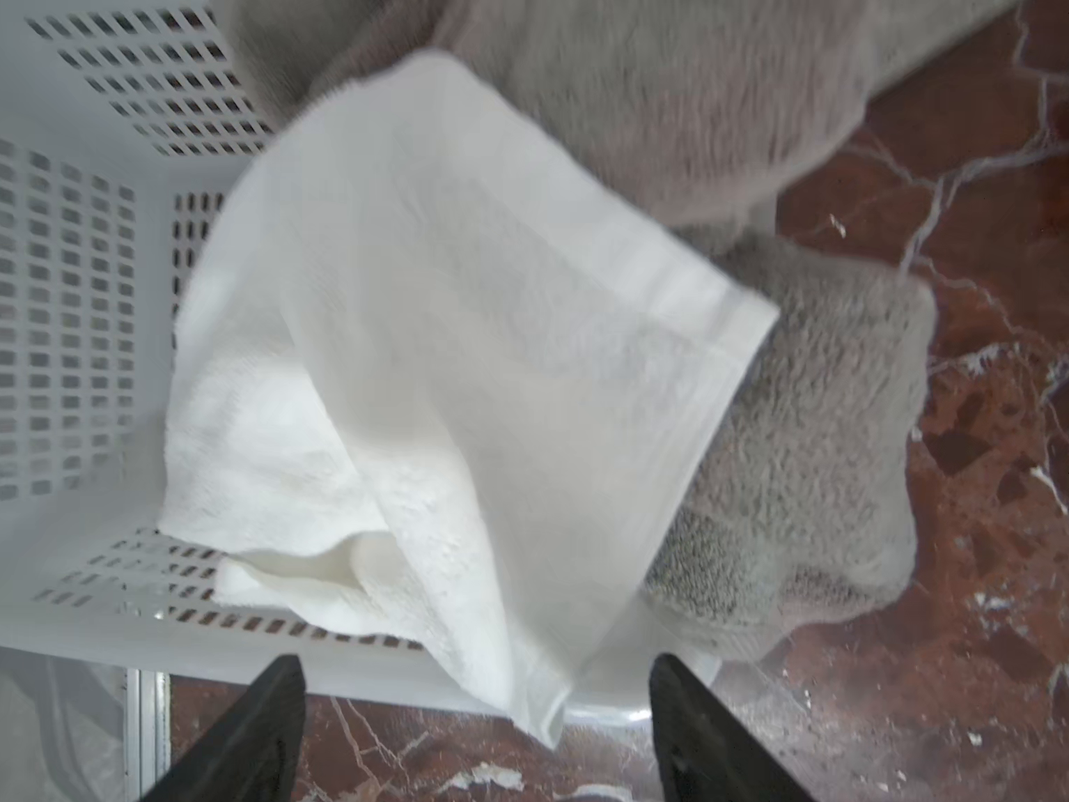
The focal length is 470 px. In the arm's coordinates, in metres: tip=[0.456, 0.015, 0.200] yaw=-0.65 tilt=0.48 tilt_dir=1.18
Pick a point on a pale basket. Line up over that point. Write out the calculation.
Pale basket: pixel (28, 608)
Going straight down, the gripper lands at: (514, 506)
Offset right in the image ~ -0.208 m
Offset up in the image ~ -0.026 m
Image right, in the arm's axes = (cos(yaw), sin(yaw)) = (cos(-0.65), sin(-0.65)) = (0.796, -0.605)
Image up, in the arm's axes = (-sin(yaw), cos(yaw)) = (0.605, 0.796)
Move = offset right * image right + offset up * image up = -0.208 * (0.796, -0.605) + (-0.026) * (0.605, 0.796) = (-0.181, 0.105) m
Target = tip + move = (0.456, 0.015) + (-0.181, 0.105) = (0.275, 0.120) m
Length of the move = sqrt((-0.181)**2 + 0.105**2) = 0.209 m
Lined up before moving (within 0.02 m)? 0.209 >= 0.02, so no
